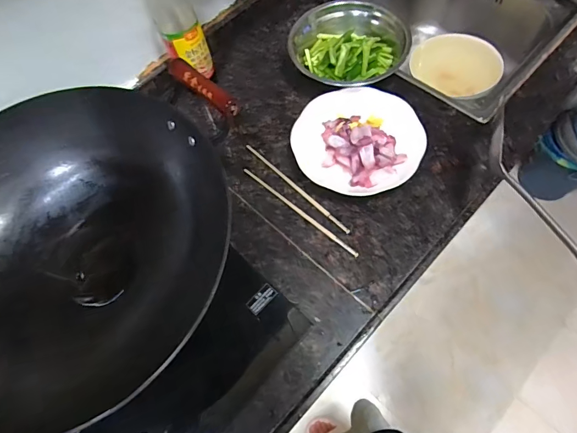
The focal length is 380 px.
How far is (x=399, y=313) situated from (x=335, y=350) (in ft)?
2.636

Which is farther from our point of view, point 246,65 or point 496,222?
point 496,222

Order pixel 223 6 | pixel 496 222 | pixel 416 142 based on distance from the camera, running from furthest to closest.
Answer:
pixel 496 222
pixel 223 6
pixel 416 142

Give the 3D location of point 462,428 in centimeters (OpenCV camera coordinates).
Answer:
(51.2, 62.5, 112.1)

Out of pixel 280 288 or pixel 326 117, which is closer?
pixel 280 288

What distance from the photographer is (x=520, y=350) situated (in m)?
1.220

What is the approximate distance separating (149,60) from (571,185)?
53.94 inches

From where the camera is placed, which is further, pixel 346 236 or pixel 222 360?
pixel 346 236

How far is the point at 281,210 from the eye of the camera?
0.614 meters

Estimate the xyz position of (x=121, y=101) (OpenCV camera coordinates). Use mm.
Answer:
(-219, -151, 499)

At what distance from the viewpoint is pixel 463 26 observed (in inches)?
43.81

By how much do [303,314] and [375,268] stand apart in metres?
0.125

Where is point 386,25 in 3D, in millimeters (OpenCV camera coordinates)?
(176, -344, 686)

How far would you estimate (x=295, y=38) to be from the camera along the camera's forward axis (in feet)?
2.269

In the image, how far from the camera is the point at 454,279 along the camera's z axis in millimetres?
1267

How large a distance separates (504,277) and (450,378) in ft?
1.410

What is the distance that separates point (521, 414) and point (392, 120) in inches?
40.12

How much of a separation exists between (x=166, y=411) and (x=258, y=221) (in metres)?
0.289

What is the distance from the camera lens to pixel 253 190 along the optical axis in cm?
63.3

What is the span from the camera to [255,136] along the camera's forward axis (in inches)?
27.00

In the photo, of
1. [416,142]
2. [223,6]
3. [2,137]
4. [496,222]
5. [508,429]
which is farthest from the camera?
[496,222]

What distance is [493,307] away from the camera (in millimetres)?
1264

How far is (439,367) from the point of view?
1.202 metres
